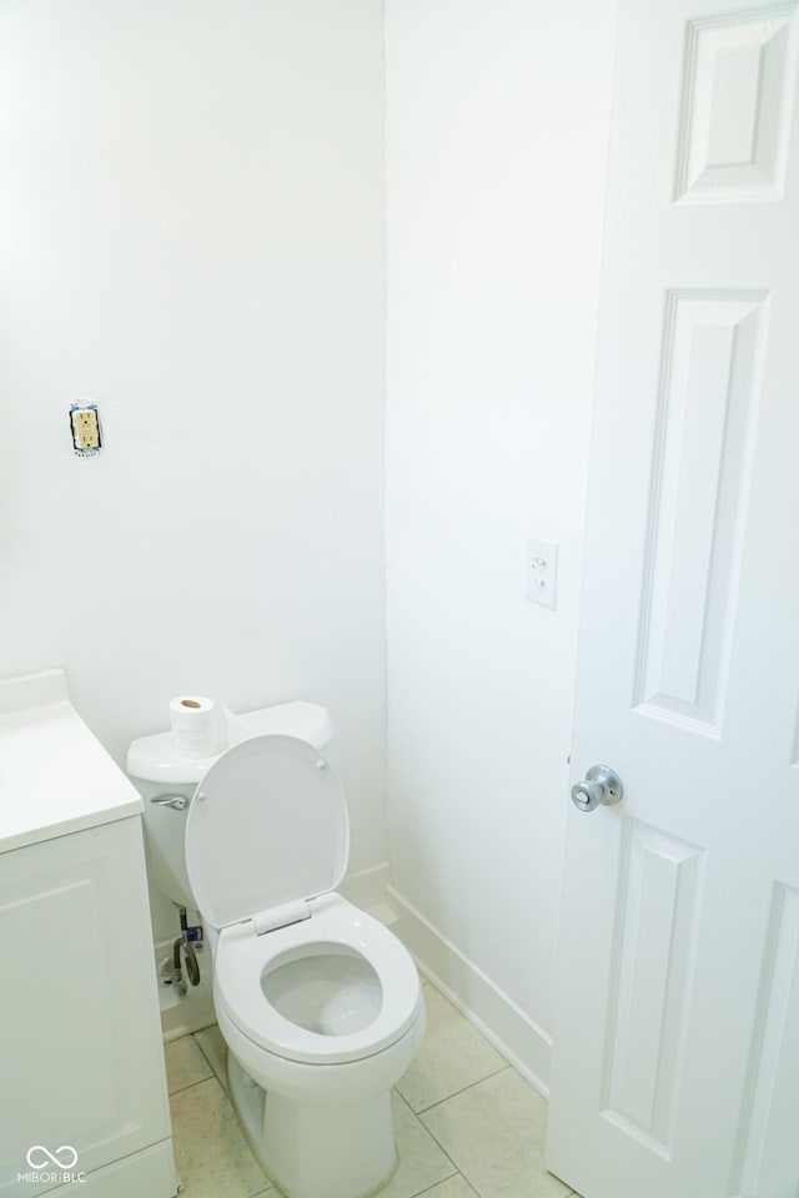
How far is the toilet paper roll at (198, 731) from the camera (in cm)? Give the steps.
Edge pixels: (201, 696), (201, 758)
Real size ≈ 12.6 cm
Size in the image = 758 - 696 = 62 px
Focal length ≈ 990 px
Distance from the camera = focal length × real size / size in the image = 990 × 12.6 / 62 = 201.2 cm
